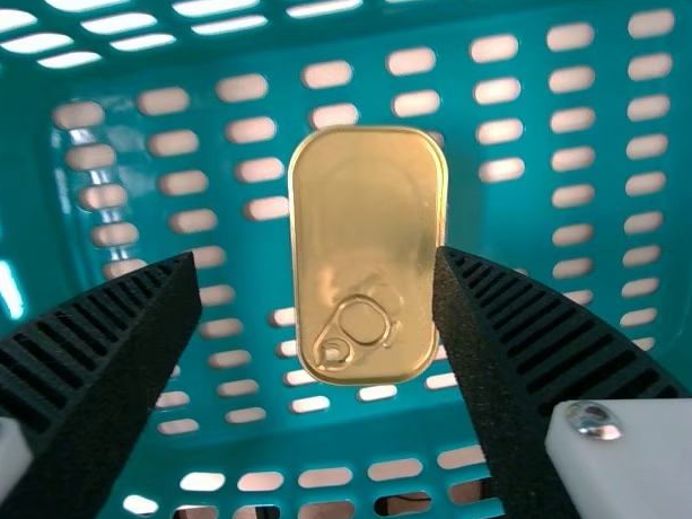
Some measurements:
1. Is the point at (116, 328) in front of the point at (3, 9), as seen from the camera? Return a boolean.
true
2. Where along the depth axis is the point at (462, 493), counting from the camera? Answer in a sentence.
The camera is 20.4 centimetres from the point at (462, 493).
3. Please estimate how far the point at (3, 9) lies from the point at (70, 29). Answer in a sentence.
I get 2.0 centimetres.
4. depth of the point at (237, 456)
Tell me briefly.
Close to 23.6 centimetres.
5. Give me the depth of the point at (570, 12). Answer in a sentence.
I'd estimate 19.0 centimetres.
6. Roughly how far is the point at (462, 493) from the point at (116, 328) in the actual scene? Tell me briefly.
Around 17.6 centimetres, point to point.
7. For this image, determine the depth of the point at (396, 262). Tell me briefly.
Around 16.6 centimetres.
8. I'd like the distance from the camera to the point at (70, 29). Answer in a sentence.
It's about 13.8 centimetres away.
